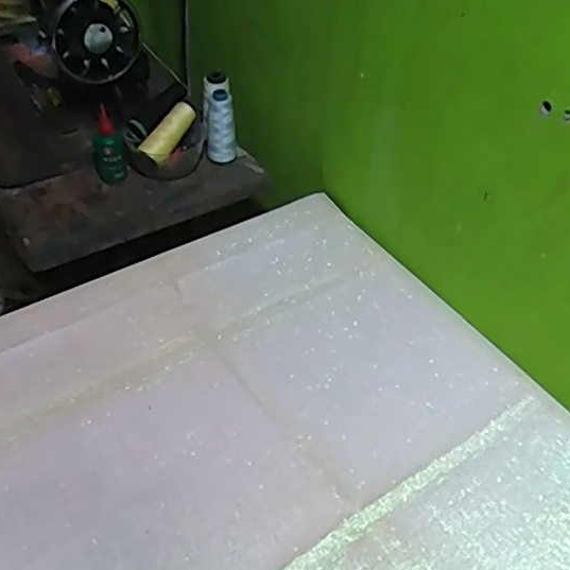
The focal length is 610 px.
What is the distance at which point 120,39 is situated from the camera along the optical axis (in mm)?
953

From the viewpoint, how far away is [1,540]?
0.56 metres

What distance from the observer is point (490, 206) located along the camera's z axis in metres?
0.68

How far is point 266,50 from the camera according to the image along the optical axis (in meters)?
1.01

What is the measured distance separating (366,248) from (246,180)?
257 mm

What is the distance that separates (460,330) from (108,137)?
22.58 inches

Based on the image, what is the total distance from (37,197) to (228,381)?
1.460 ft

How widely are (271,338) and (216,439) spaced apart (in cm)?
15.6

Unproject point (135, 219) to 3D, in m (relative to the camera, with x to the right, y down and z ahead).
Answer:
(-0.226, -0.099, 0.927)

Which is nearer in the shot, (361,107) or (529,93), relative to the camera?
(529,93)

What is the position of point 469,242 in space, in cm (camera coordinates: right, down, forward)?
(22.0, -5.0, 73.5)

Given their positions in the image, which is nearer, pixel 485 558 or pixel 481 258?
pixel 485 558

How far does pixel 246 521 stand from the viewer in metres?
0.58

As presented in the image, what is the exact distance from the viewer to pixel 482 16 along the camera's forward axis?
24.10 inches

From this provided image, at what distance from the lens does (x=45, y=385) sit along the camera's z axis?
68.6 cm

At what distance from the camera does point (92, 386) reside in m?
0.68

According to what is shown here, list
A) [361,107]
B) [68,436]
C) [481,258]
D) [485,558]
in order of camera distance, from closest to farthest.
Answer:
[485,558], [68,436], [481,258], [361,107]

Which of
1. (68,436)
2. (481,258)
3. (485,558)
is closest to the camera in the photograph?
(485,558)

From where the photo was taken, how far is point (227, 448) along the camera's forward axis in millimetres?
637

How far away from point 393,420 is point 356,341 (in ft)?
0.37

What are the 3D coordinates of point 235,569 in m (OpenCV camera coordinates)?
(-0.045, 0.256, 0.550)

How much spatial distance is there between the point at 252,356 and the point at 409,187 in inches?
12.29

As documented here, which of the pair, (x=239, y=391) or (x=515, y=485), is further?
(x=239, y=391)
